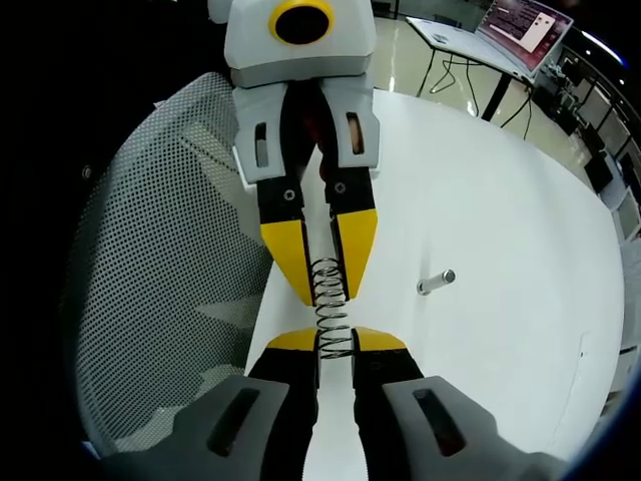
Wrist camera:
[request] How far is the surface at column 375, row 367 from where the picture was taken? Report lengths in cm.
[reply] Roughly 6.8cm from the viewpoint.
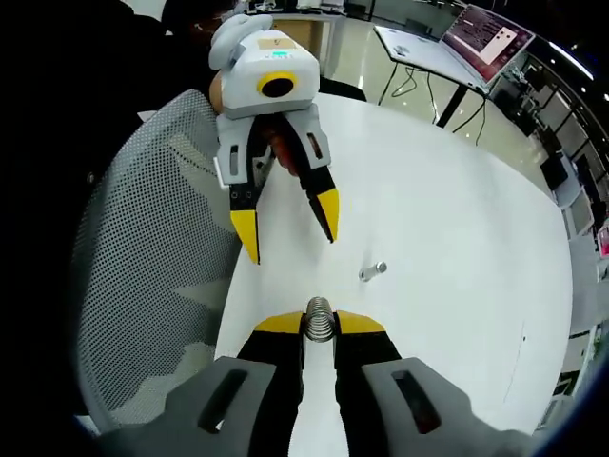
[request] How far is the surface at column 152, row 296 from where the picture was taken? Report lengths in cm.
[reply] Roughly 15.7cm from the viewpoint.
